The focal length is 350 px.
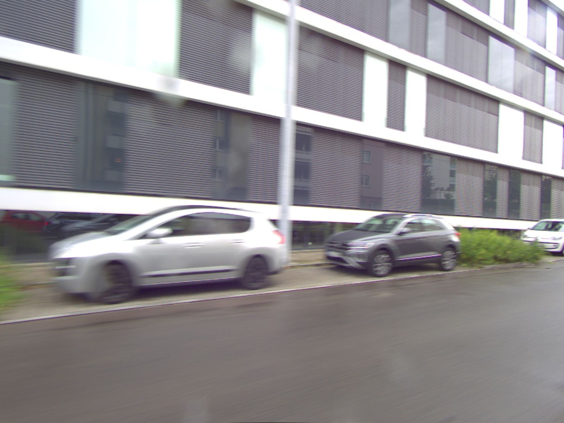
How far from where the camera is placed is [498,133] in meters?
20.9

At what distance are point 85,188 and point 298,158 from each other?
7.43 metres

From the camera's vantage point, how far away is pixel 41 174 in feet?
29.9

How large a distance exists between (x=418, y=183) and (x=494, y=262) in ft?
21.6

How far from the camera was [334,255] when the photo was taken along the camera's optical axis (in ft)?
30.1

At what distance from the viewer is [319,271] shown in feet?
28.3

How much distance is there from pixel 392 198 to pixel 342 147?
376cm

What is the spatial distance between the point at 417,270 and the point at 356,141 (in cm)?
722

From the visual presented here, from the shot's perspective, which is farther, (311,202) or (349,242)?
(311,202)

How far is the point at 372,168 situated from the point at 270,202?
18.3 ft

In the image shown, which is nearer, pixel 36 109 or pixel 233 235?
pixel 233 235

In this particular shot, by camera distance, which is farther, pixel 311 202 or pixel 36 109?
pixel 311 202

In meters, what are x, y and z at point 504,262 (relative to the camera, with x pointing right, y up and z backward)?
(7.31, -1.60, -11.60)

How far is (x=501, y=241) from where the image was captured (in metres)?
11.4

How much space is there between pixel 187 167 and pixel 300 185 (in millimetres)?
4435

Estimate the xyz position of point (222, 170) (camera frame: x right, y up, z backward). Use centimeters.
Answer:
(-204, 135, -1178)

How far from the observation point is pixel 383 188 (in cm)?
1612

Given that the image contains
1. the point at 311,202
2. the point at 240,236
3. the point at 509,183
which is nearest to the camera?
the point at 240,236

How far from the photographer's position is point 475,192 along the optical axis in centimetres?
2001

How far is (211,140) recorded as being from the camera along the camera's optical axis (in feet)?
38.3

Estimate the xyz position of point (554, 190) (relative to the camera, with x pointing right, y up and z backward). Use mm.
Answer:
(19255, 1436, -25076)

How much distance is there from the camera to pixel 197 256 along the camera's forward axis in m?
6.30

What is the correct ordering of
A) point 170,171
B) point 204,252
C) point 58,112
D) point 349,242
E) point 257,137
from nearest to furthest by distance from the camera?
point 204,252
point 349,242
point 58,112
point 170,171
point 257,137
